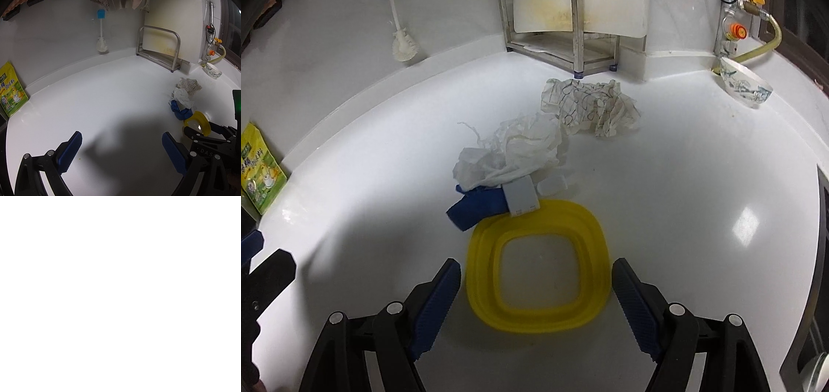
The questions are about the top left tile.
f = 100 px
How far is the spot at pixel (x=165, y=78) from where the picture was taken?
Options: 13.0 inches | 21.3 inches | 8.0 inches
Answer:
13.0 inches
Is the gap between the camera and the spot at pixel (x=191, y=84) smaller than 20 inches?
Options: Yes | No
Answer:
Yes
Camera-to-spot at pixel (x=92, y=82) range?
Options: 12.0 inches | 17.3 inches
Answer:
12.0 inches
